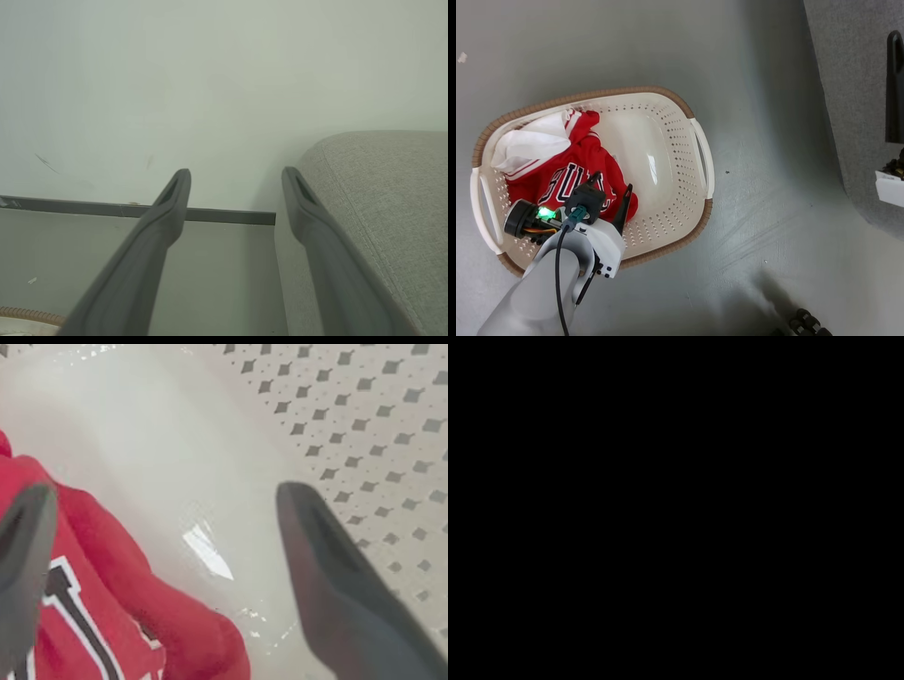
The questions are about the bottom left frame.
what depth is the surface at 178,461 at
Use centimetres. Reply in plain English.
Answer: The camera is separated from the surface at 178,461 by 24.0 centimetres.
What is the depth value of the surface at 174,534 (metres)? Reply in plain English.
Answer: The distance from the camera to the surface at 174,534 is 0.234 metres.
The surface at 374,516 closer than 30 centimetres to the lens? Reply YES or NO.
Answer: YES
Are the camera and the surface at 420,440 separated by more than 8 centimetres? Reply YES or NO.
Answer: YES
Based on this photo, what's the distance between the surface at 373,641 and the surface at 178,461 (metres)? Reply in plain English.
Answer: The real-world distance between the surface at 373,641 and the surface at 178,461 is approximately 0.158 metres.
